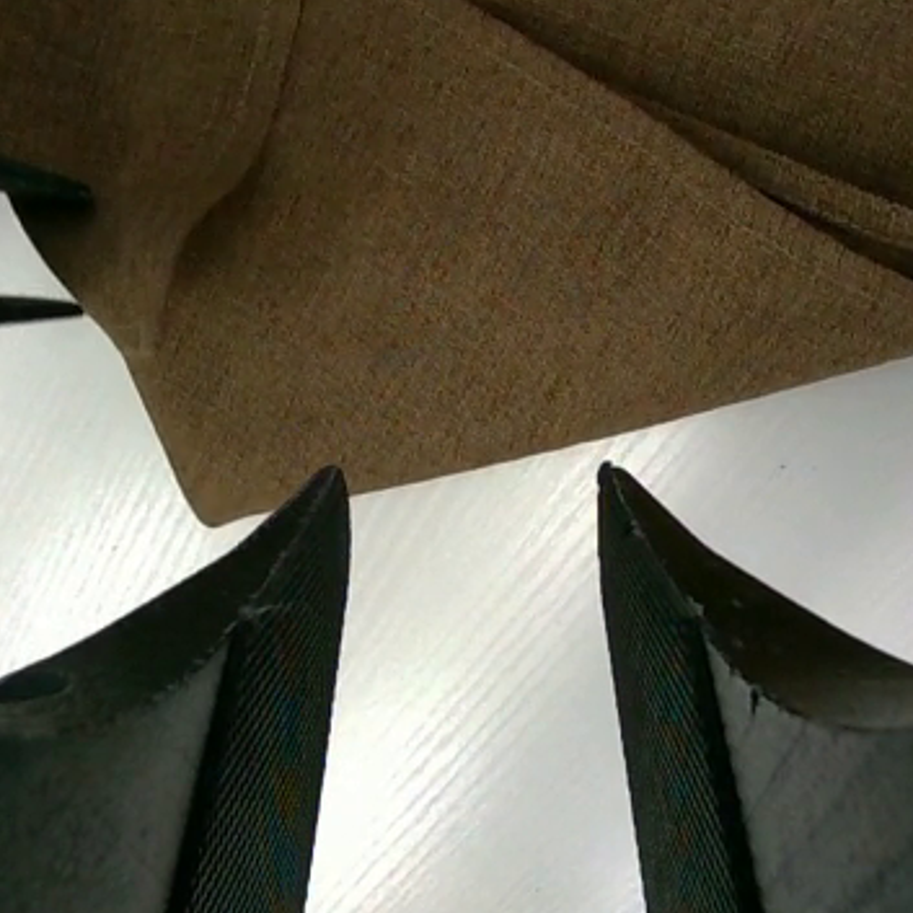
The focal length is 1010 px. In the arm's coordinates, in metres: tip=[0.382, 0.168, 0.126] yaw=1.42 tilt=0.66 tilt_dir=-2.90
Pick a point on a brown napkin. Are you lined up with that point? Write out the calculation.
Brown napkin: at (528, 81)
Going straight down, the gripper lands at: (598, 302)
Gap right in the picture ≈ -0.018 m
Gap up in the picture ≈ 0.053 m
Picture right, in the arm's axes = (cos(yaw), sin(yaw)) = (cos(1.42), sin(1.42)) = (0.150, 0.989)
Picture up, in the arm's axes = (-sin(yaw), cos(yaw)) = (-0.989, 0.150)
Move = gap right × picture right + gap up × picture up = -0.018 × (0.150, 0.989) + 0.053 × (-0.989, 0.150) = (-0.055, -0.010) m
Target = tip + move = (0.382, 0.168) + (-0.055, -0.010) = (0.327, 0.158) m
Length of the move = √((-0.055)² + (-0.010)²) = 0.056 m
Lined up (within 0.02 m)? 0.056 ≥ 0.02, so no
